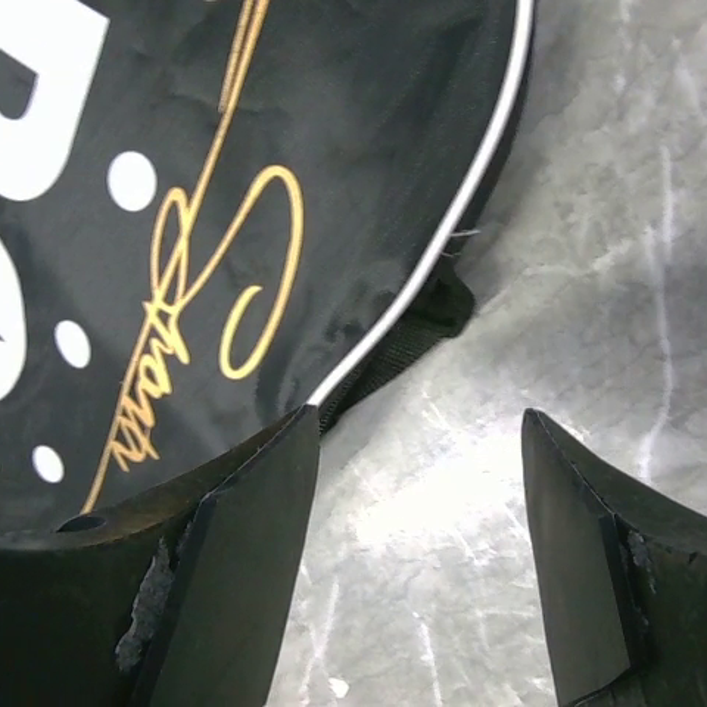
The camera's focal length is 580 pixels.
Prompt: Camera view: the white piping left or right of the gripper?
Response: Left

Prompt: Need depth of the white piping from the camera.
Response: 181 mm

